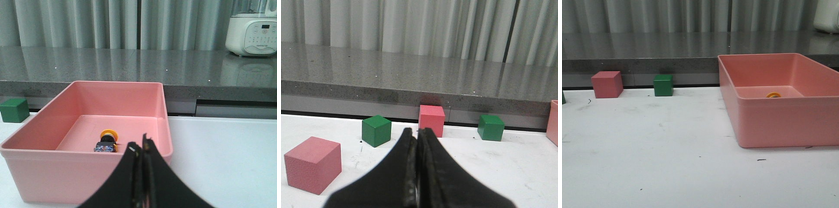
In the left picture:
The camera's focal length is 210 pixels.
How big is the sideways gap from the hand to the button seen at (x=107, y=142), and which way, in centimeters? Left 6.5cm
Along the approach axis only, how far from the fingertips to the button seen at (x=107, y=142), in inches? Roughly 10.5in
